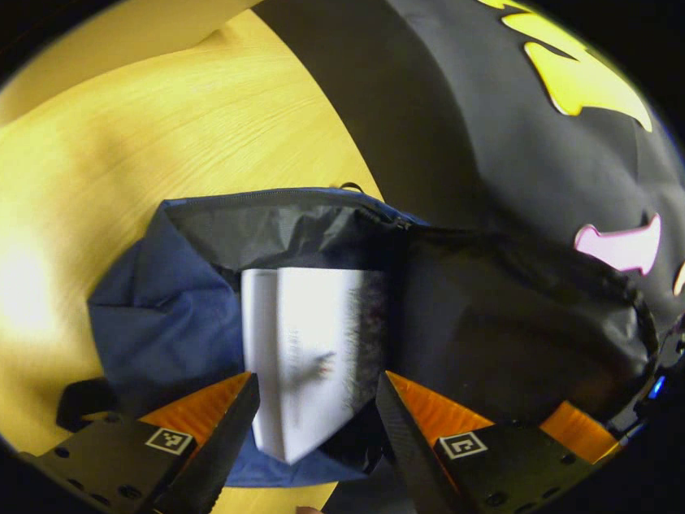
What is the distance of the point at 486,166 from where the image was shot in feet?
1.03

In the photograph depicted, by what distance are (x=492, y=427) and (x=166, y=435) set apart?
4.63 inches

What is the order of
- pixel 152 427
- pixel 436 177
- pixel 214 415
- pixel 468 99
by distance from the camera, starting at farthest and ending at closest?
pixel 436 177
pixel 468 99
pixel 214 415
pixel 152 427

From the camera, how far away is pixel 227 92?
0.594 feet

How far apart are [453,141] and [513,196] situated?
13.7cm

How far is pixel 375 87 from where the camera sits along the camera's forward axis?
0.28 m

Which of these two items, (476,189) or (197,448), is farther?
(476,189)

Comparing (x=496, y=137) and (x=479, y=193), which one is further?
(x=479, y=193)

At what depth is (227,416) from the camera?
0.264 feet

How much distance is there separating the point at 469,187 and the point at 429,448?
39.5 centimetres

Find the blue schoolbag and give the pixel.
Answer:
(158, 328)

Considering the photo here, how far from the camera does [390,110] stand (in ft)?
1.00

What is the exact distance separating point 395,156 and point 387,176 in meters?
0.05

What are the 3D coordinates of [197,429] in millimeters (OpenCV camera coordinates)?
(-55, 74, 64)

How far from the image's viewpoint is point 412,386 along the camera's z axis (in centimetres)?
11.5

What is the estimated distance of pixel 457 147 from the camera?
311 mm

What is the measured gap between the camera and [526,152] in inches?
10.31

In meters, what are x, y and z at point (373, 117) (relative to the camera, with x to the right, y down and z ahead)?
(0.048, -0.234, 0.326)

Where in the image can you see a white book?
(305, 343)
